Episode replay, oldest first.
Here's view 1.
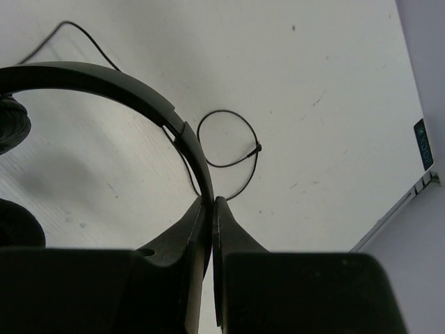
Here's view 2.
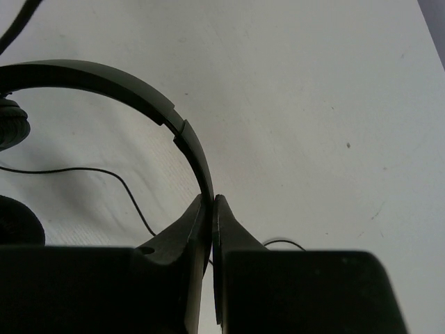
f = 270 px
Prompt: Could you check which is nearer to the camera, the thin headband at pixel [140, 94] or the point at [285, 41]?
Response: Looks like the thin headband at pixel [140, 94].

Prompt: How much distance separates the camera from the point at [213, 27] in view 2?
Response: The camera is 12.2 in from the point at [213, 27] in view 2.

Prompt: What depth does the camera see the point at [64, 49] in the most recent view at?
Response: Depth: 10.4 in.

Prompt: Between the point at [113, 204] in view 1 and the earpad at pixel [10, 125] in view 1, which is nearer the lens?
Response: That's the earpad at pixel [10, 125] in view 1.

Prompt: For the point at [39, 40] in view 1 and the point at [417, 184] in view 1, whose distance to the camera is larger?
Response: The farther one is the point at [417, 184] in view 1.

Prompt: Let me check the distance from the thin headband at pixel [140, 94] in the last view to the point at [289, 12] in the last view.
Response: That's roughly 12.1 in.

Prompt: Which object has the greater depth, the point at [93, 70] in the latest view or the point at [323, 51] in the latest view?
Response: The more distant is the point at [323, 51] in the latest view.

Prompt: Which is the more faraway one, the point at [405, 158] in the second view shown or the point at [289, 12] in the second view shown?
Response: That's the point at [405, 158] in the second view shown.

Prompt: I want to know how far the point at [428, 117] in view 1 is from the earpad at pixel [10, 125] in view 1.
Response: 25.8 in or so.

